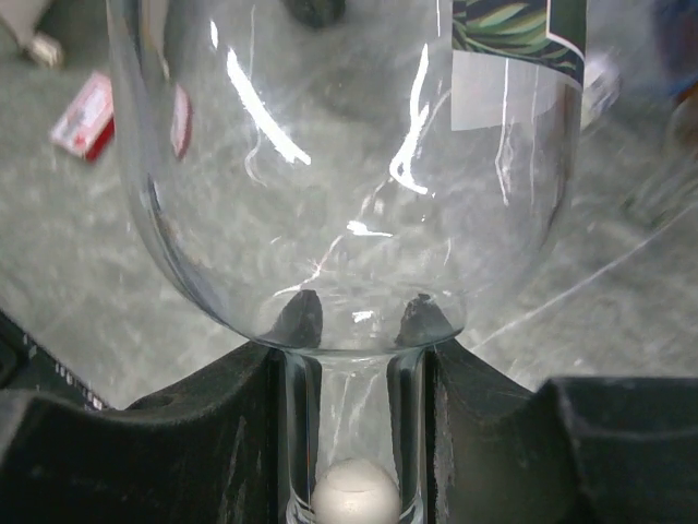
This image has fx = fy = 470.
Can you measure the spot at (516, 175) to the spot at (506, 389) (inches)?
3.0 inches
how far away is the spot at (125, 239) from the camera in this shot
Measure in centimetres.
41.3 centimetres
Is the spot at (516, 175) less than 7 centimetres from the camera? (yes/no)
no
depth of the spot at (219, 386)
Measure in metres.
0.085 metres
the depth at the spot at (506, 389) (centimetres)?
8.1 centimetres
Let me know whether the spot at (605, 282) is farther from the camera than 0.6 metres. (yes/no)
no
